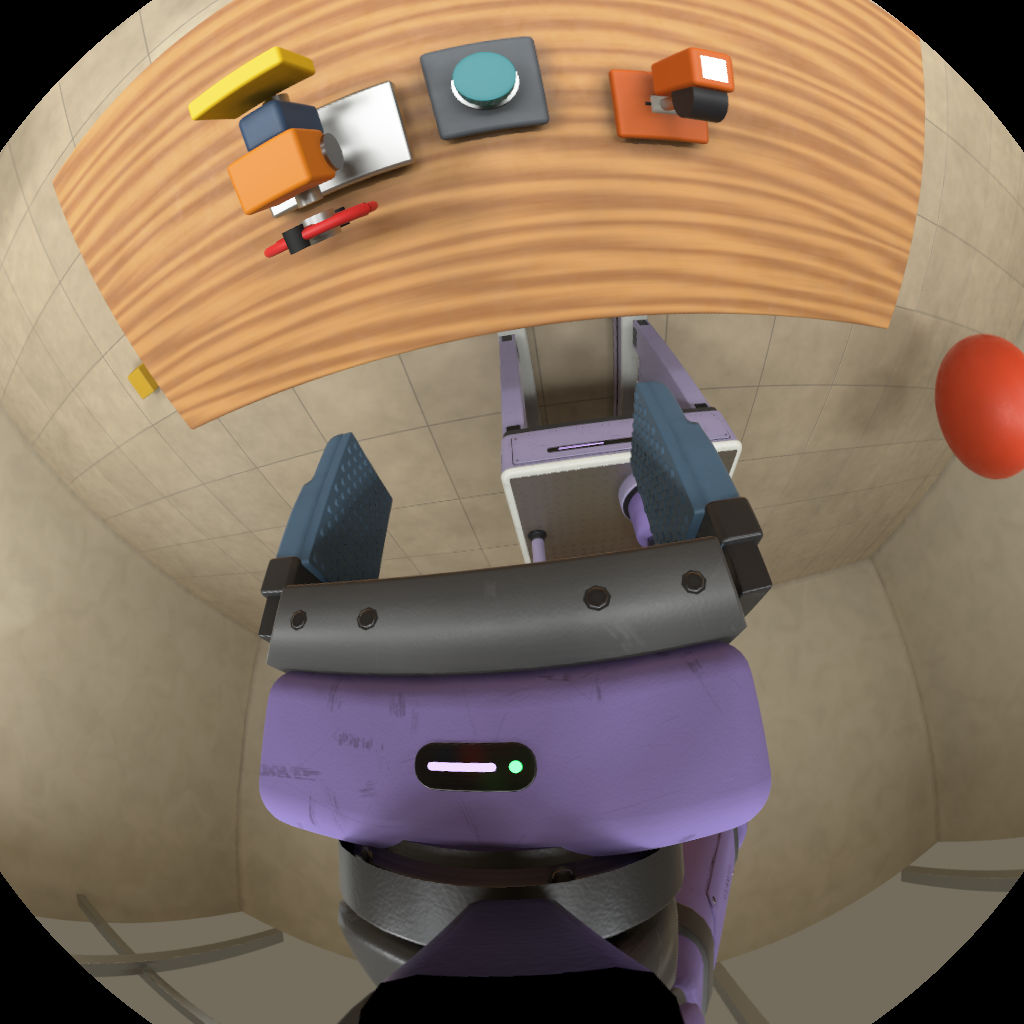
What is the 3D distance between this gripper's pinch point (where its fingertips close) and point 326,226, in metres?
0.423

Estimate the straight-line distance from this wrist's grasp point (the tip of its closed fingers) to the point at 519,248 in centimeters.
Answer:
61.5

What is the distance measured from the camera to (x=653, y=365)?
1.137m

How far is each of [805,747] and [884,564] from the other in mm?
2760

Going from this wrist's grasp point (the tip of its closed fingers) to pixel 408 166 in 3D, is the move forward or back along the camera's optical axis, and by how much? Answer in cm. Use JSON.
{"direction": "forward", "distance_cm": 28.7}

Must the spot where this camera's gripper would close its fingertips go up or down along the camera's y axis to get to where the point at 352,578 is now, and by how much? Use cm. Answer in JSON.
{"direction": "down", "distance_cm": 4.4}

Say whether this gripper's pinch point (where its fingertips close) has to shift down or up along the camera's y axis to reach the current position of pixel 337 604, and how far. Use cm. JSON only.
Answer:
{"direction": "down", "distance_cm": 4.2}

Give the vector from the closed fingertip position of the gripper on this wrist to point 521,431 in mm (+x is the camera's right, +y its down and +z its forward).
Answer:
(28, -170, 760)

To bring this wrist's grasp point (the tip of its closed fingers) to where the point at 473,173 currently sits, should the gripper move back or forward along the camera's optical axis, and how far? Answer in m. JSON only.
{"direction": "forward", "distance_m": 0.310}

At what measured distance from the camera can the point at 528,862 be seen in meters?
0.037

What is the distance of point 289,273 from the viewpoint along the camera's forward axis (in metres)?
0.535

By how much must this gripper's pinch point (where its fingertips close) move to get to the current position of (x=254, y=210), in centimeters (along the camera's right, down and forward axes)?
(-29.7, -33.1, 13.7)

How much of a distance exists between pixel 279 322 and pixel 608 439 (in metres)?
0.766

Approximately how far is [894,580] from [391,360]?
609.8 centimetres

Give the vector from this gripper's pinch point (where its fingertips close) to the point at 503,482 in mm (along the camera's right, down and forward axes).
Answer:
(-14, -42, 703)

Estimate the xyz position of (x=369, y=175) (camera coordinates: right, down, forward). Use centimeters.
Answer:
(-22.0, -52.0, 38.8)

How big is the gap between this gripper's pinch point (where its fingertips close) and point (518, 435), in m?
0.764

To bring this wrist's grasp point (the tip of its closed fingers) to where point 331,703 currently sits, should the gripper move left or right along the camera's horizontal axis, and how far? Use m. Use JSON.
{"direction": "left", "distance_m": 0.028}

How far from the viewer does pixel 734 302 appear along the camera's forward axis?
2.022ft

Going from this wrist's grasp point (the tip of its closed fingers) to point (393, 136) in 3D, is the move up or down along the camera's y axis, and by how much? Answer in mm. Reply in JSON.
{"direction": "up", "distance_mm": 534}
